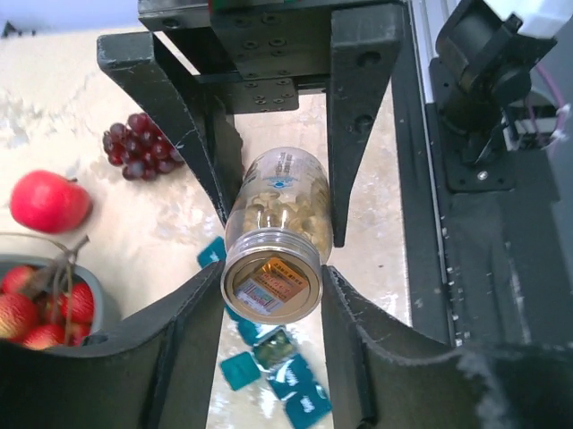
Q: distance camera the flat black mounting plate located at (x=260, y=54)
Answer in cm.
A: 13.4 centimeters from the camera.
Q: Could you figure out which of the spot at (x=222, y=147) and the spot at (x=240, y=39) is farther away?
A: The farther one is the spot at (x=222, y=147).
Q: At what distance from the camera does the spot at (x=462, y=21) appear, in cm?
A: Approximately 30.9 centimeters.
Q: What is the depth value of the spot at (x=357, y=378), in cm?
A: Roughly 7.3 centimeters from the viewpoint.
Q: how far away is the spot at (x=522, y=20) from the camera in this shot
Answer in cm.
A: It's 26.7 centimeters away.
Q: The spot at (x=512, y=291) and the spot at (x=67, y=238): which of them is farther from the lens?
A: The spot at (x=67, y=238) is farther.
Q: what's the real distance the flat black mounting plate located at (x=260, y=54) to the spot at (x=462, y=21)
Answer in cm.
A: Best guess: 26.6 centimeters.
